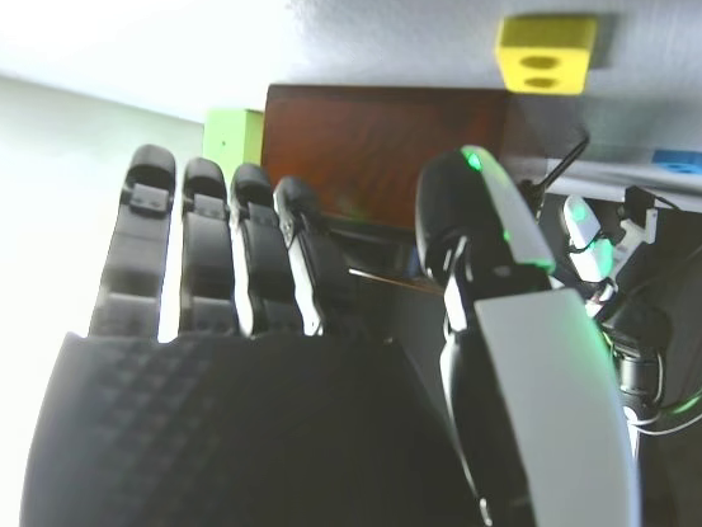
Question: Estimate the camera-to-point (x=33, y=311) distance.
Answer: Its depth is about 0.359 m.

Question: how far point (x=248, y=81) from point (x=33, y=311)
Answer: Looks like 0.312 m.

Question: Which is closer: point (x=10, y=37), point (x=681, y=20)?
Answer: Point (x=681, y=20), it seems.

